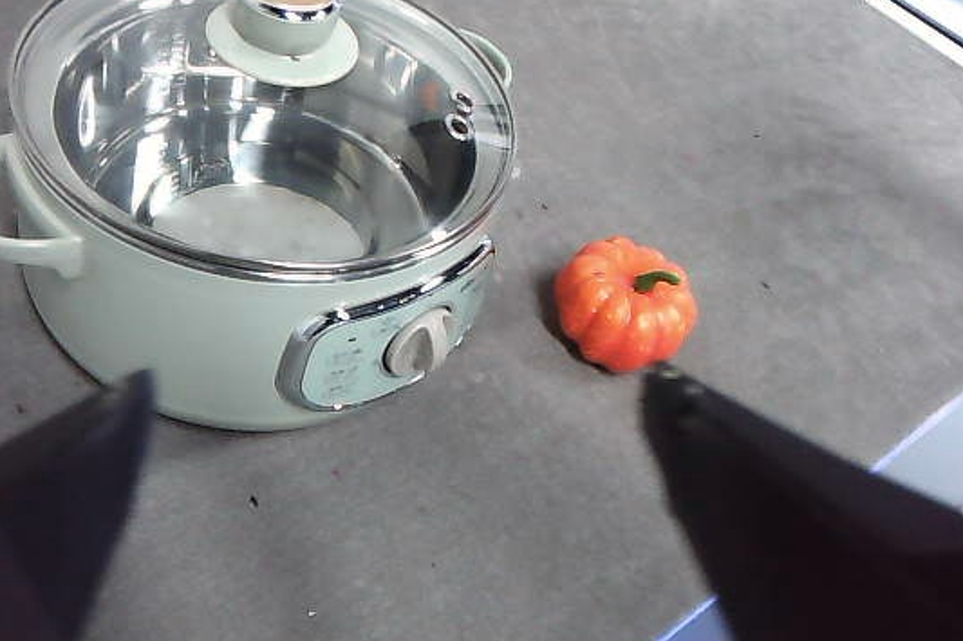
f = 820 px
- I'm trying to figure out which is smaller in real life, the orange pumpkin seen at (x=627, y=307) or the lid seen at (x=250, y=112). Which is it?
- The orange pumpkin.
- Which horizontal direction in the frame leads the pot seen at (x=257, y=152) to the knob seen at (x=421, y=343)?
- Right.
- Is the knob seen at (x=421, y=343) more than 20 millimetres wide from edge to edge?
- Yes.
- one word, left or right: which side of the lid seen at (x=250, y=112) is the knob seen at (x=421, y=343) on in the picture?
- Right.
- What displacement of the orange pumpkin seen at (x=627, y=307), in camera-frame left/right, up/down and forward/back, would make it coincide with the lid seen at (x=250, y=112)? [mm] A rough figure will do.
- 223 millimetres to the left, 117 millimetres up and 25 millimetres forward.
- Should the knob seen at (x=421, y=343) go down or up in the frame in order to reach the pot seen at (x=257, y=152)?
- Up.
